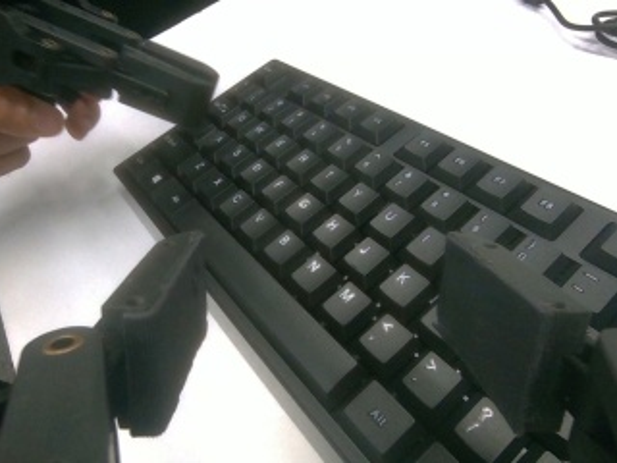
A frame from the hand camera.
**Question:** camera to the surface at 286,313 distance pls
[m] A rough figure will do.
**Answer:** About 0.16 m from the camera.

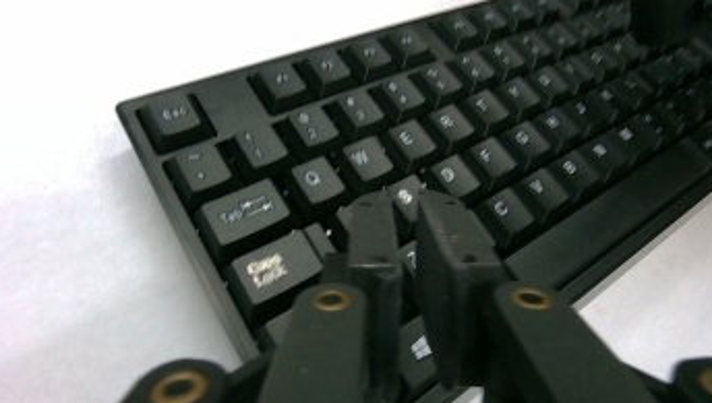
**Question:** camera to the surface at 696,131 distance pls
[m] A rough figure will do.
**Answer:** About 0.19 m from the camera.

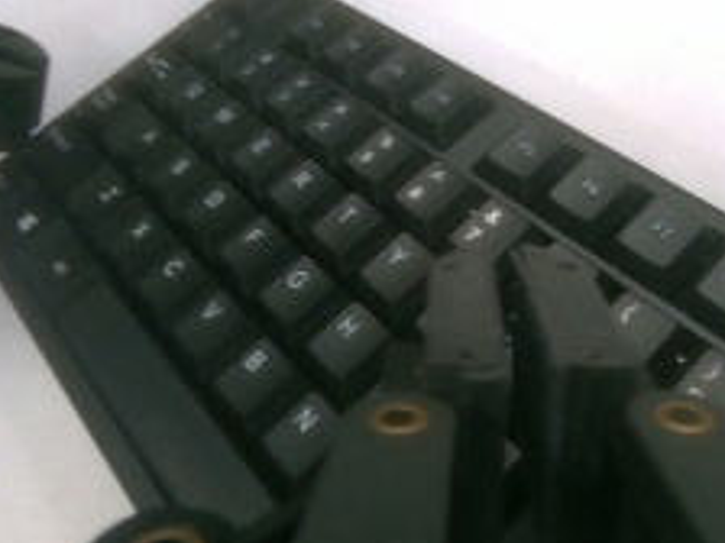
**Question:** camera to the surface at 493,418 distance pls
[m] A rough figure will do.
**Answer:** About 0.07 m from the camera.

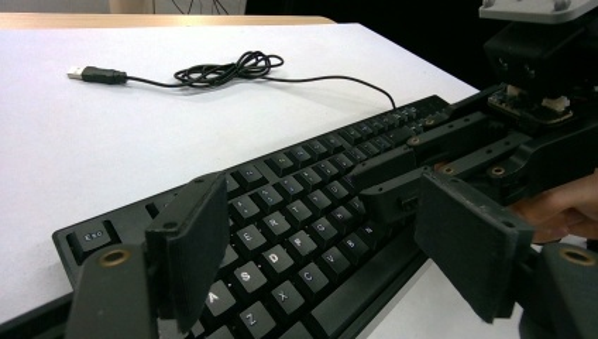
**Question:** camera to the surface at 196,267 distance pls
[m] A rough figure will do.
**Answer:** About 0.07 m from the camera.

